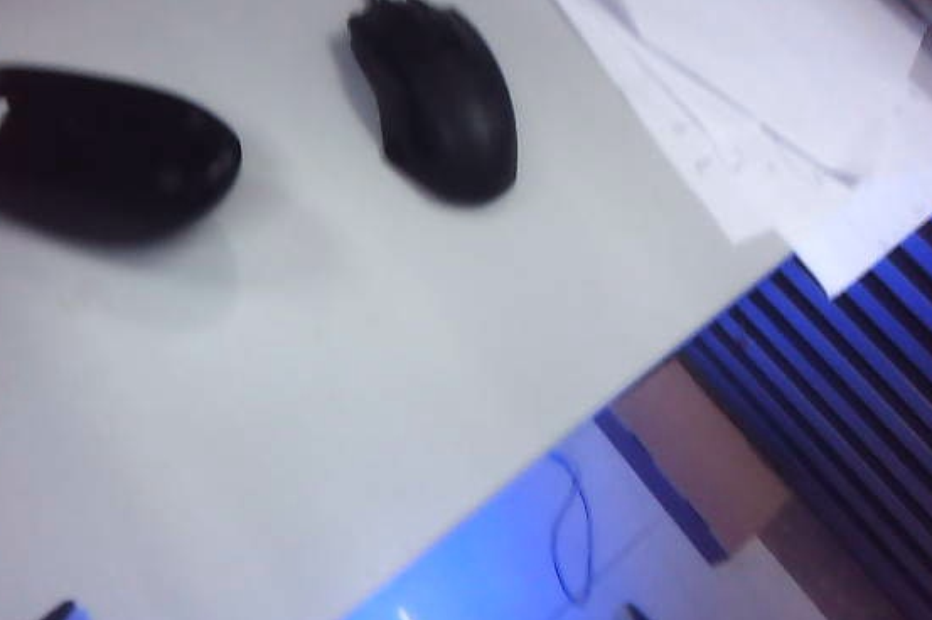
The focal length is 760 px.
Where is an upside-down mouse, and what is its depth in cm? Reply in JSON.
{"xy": [88, 154], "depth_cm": 27.2}
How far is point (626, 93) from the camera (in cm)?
42.3
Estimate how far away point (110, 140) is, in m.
0.275
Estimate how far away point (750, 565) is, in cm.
115.4
